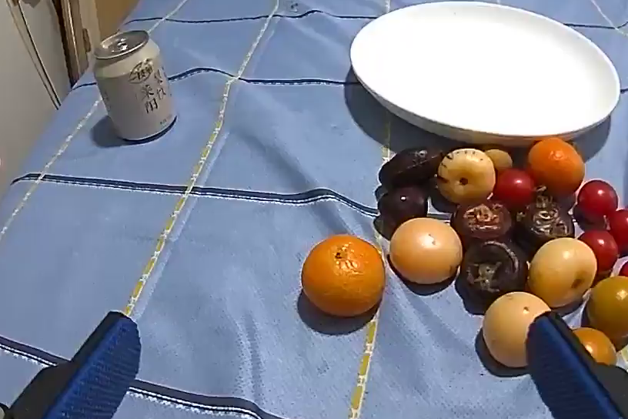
### A sideways reach starts at the pale yellow round fruit at (562, 267) and ends at the orange at (345, 270). Which image direction is that, left or right?
[A] right
[B] left
B

### If the image were rotated 90 degrees counterclockwise, would the orange at (345, 270) be below or above the pale yellow round fruit at (562, 267)?
[A] below
[B] above
A

